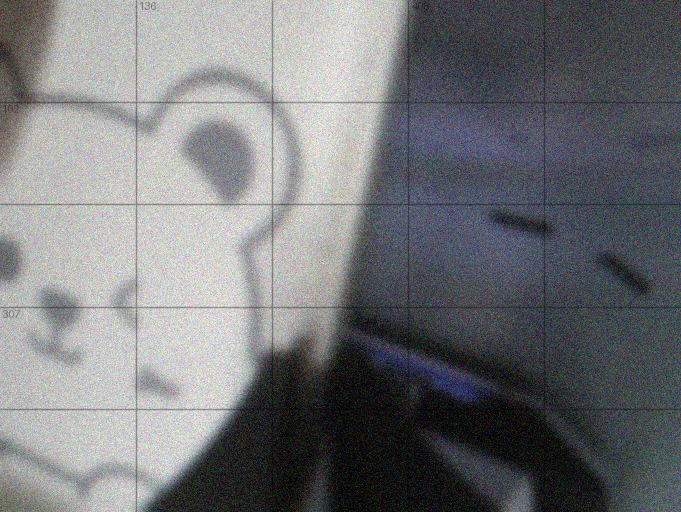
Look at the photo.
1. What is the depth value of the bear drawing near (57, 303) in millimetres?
It's about 140 millimetres away.
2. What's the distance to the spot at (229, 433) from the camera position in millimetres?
Close to 87 millimetres.
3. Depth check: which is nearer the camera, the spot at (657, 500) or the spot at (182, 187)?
The spot at (182, 187) is closer.
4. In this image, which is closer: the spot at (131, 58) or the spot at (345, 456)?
That's the spot at (345, 456).
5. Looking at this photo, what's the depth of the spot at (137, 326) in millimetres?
Looks like 133 millimetres.
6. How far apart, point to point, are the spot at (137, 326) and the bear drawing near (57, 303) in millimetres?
21 millimetres or so.
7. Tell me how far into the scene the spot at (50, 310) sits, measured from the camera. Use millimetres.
140 millimetres or so.
